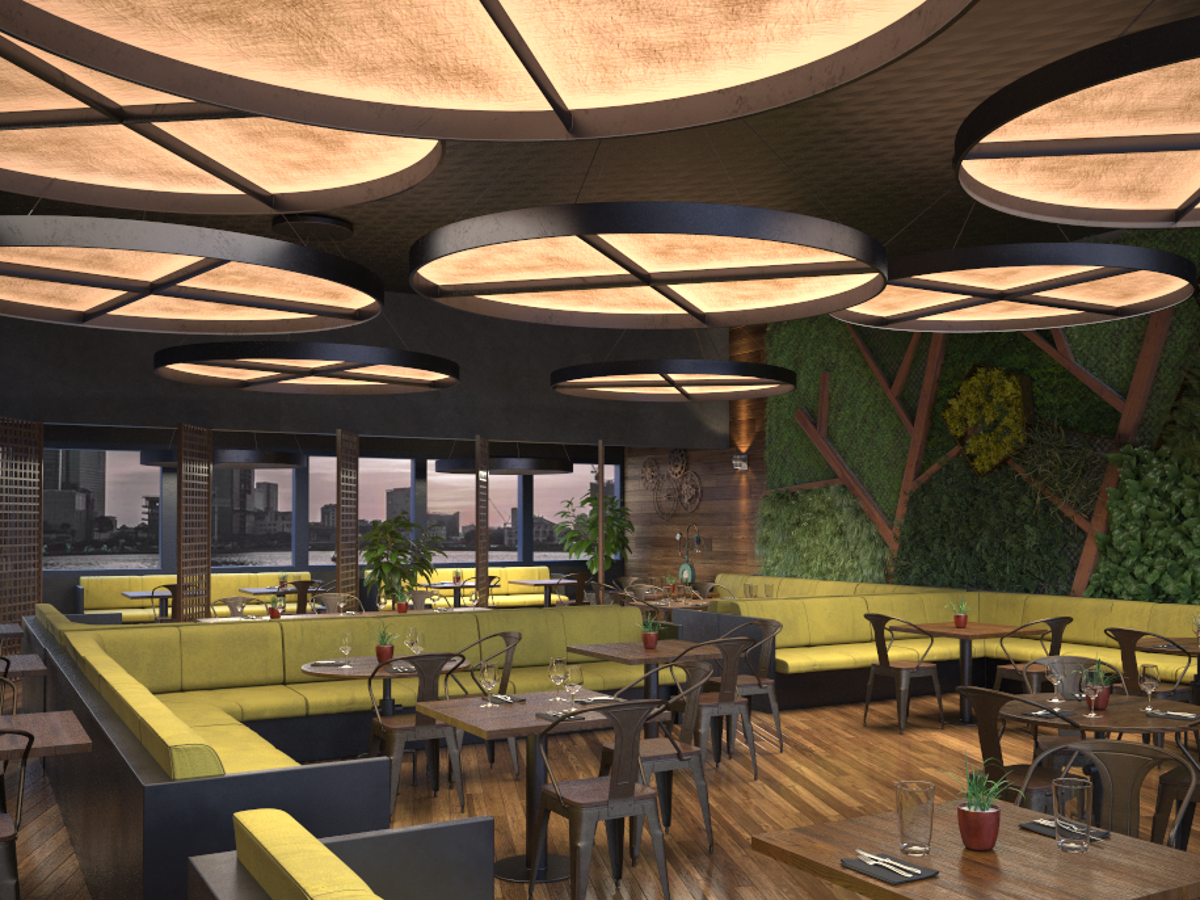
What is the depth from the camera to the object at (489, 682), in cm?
552.0
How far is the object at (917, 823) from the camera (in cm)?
305.8
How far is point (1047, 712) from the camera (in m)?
5.28
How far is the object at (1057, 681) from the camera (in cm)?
567.6
